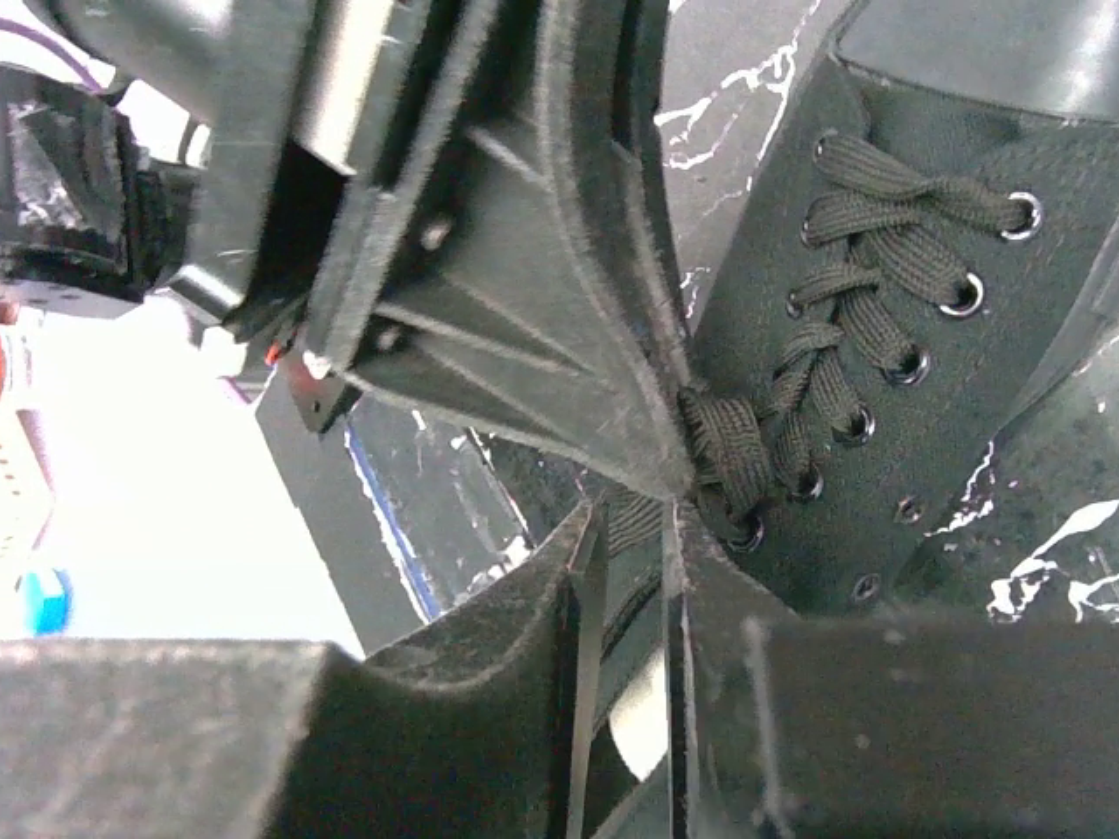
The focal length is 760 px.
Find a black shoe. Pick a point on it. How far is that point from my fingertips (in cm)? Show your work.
Where the fingertips would meet: pixel (630, 517), depth ≈ 14.9 cm
Black shoe: pixel (971, 173), depth ≈ 14.3 cm
Forward = object depth - fingertip depth = 14.3 - 14.9 = -0.6 cm
Right of the fingertips ≈ 6.5 cm
Down from the fingertips ≈ -6.6 cm
Straight-line distance = √(forward² + right² + down²) = √((-0.6)² + 6.5² + (-6.6)²) = 9.3 cm
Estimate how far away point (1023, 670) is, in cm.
3.2
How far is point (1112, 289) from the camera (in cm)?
15.0
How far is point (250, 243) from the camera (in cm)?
11.9
